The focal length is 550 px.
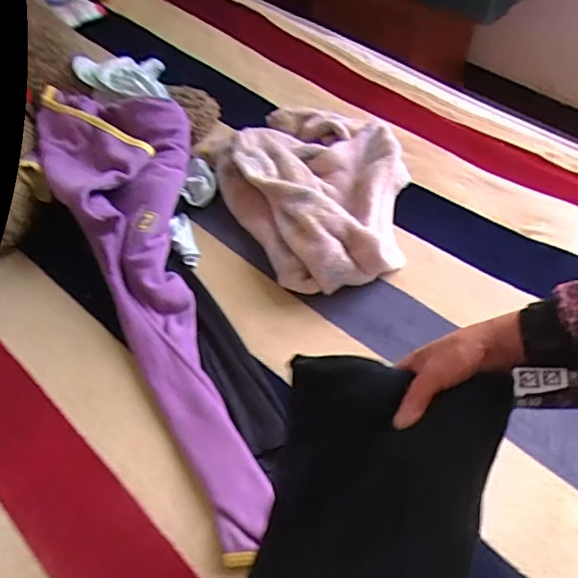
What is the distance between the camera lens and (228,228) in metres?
0.91

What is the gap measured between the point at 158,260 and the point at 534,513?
1.932 feet

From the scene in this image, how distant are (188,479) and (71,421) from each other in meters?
0.18

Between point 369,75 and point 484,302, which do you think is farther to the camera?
point 369,75

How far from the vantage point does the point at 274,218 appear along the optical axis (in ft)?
2.85

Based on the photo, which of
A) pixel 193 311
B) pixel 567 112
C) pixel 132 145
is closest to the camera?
pixel 193 311

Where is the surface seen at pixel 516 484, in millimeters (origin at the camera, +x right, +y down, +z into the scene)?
(267, 229, 640)

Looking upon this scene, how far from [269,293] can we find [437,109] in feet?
1.93

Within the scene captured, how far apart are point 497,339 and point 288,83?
901 mm

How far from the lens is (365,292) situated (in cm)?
81.4

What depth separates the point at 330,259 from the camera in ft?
2.58

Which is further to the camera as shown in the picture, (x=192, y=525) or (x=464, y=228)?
(x=464, y=228)

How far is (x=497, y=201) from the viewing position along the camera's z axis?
3.071 feet

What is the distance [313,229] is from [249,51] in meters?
0.66

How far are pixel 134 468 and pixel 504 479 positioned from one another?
0.44m

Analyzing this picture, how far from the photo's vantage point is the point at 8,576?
587 millimetres

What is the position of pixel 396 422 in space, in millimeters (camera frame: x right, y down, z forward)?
(95, 118, 483)

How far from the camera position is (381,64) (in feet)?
4.04

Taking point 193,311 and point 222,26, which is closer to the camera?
point 193,311

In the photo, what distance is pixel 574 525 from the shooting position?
23.96 inches

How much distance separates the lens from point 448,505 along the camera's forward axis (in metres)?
0.56

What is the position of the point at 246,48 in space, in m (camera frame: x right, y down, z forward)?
(-0.100, -0.562, 1.281)

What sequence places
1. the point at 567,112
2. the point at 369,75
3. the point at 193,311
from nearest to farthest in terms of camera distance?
the point at 193,311 < the point at 369,75 < the point at 567,112
